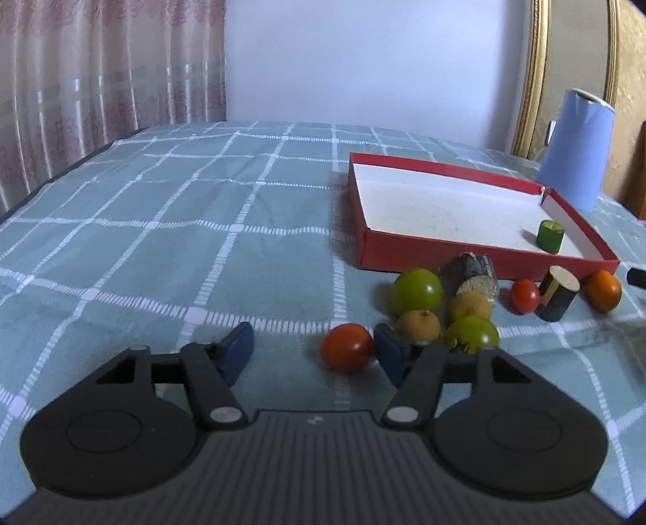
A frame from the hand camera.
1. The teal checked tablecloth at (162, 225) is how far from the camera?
25.9 centimeters
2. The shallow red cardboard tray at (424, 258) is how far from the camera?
21.0 centimeters
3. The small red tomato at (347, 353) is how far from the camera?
14.2 centimeters
